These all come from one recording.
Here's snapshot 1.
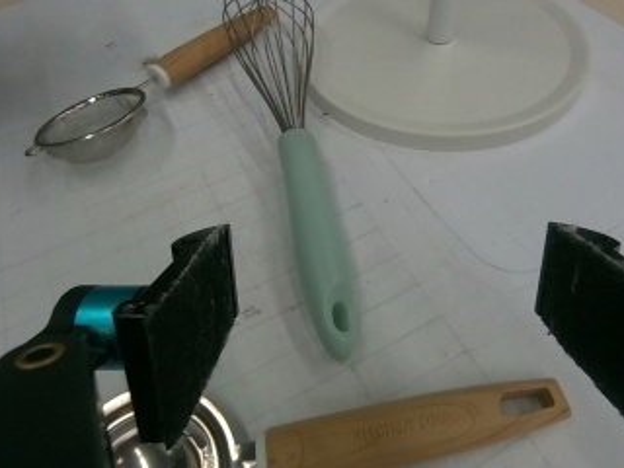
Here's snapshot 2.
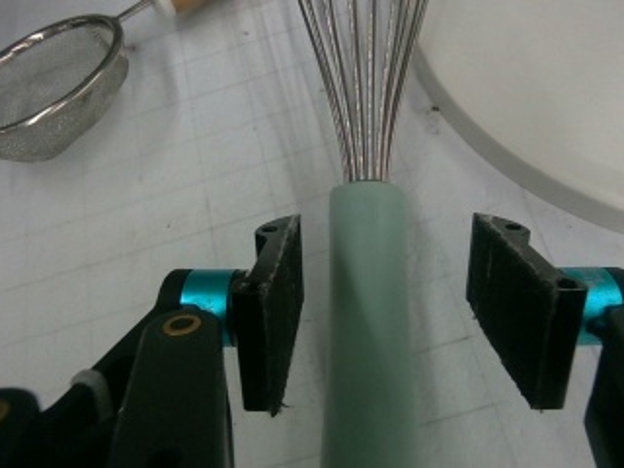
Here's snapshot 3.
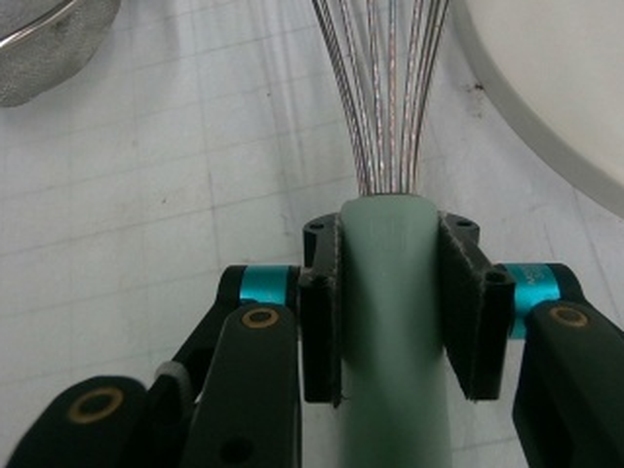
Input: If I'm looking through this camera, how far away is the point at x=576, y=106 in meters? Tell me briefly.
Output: 0.110 m, roughly.
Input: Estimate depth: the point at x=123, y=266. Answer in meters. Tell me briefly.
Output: About 0.133 m.
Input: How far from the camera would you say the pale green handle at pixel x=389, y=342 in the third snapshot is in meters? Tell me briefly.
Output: I'd say 0.079 m.
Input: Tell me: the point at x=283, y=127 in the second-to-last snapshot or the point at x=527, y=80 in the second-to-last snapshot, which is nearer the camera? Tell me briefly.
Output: It looks like the point at x=527, y=80 in the second-to-last snapshot is nearer.
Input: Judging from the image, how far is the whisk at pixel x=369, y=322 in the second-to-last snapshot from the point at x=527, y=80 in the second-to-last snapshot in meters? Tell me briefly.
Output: Looks like 0.105 m.
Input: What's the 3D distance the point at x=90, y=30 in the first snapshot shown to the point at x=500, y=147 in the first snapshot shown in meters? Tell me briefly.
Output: Close to 0.358 m.
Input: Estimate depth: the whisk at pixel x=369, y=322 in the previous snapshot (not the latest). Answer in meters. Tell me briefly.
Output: About 0.084 m from the camera.
